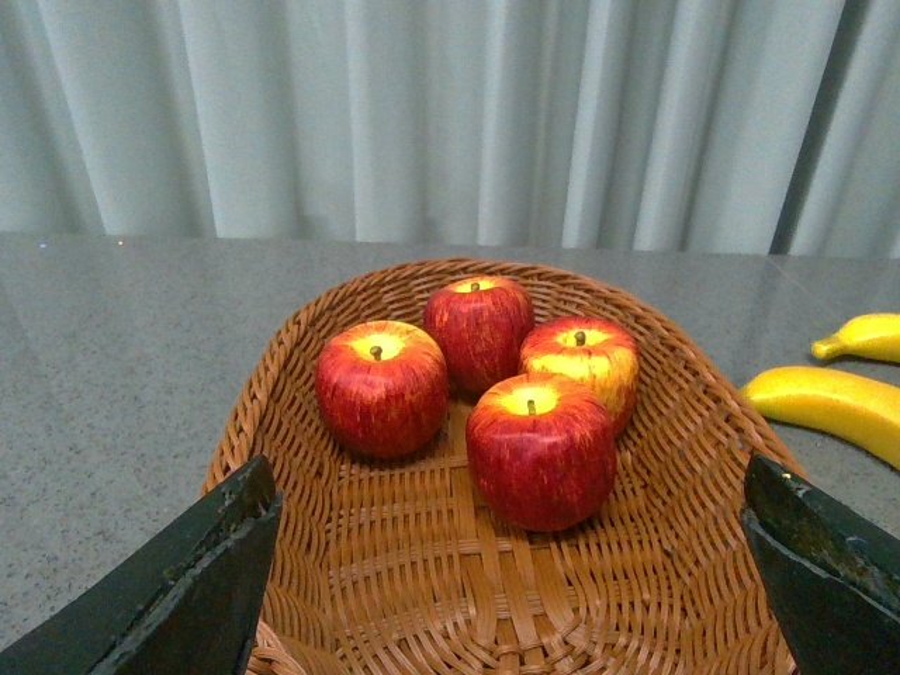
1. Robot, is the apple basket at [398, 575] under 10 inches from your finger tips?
Yes.
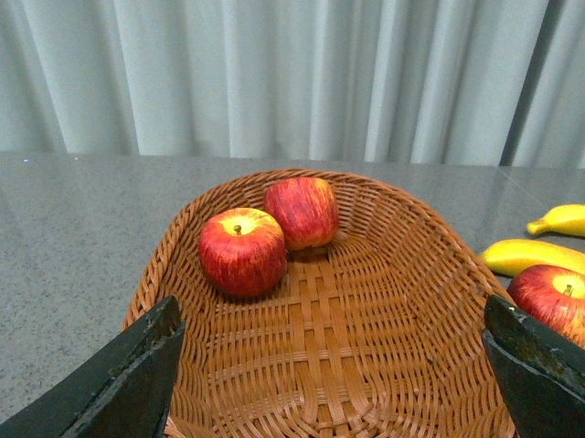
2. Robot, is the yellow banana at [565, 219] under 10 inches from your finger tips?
No.
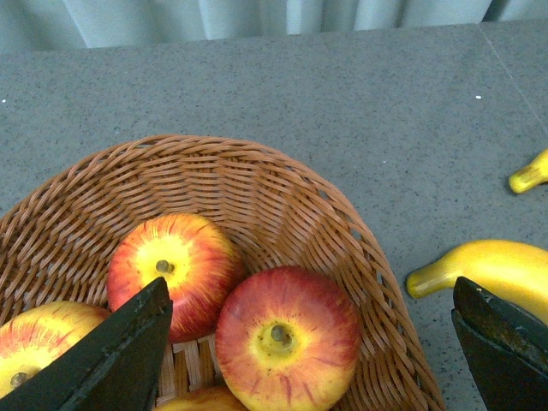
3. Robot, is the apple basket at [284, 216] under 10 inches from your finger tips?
Yes.
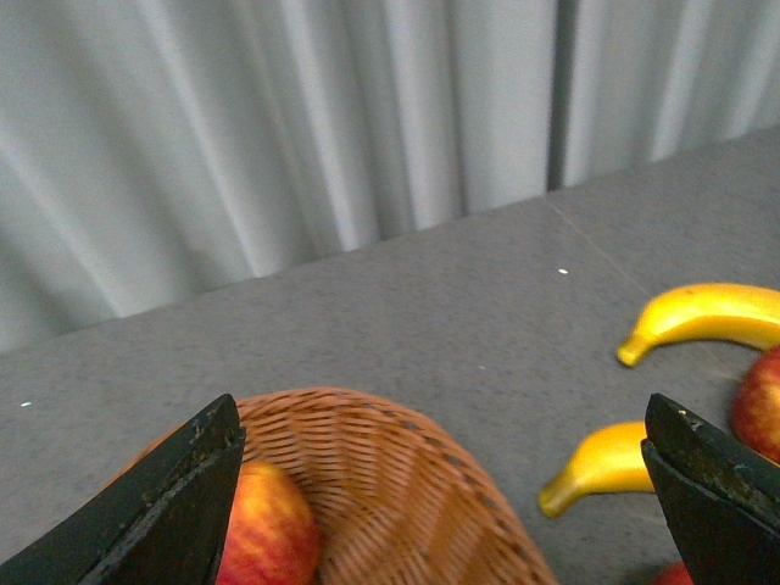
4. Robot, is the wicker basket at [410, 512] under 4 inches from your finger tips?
No.
